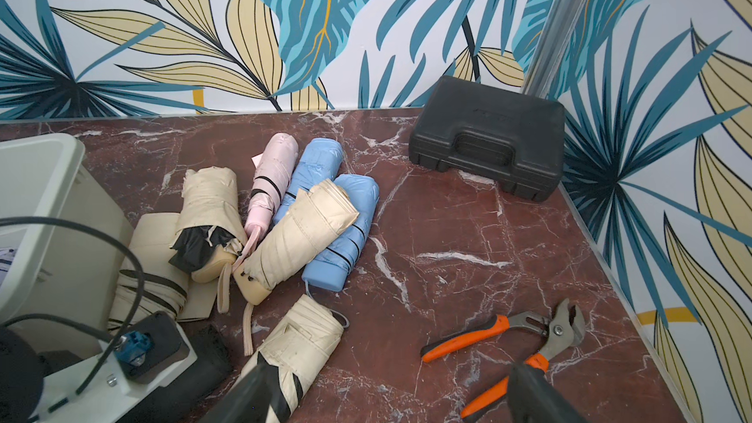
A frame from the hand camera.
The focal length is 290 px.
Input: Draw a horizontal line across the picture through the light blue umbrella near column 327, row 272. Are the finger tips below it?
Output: Yes.
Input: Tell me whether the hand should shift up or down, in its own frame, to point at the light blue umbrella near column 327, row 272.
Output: It's down.
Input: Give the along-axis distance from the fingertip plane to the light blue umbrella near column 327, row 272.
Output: Roughly 23 cm ahead of the tips.
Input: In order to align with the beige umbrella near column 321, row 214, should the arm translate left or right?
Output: The answer is left.
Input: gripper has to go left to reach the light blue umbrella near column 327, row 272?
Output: yes
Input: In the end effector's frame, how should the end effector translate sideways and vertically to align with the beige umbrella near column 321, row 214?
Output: It's 9 cm to the left and 7 cm down in the gripper's frame.
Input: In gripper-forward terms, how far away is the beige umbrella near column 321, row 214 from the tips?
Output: Still 26 cm.
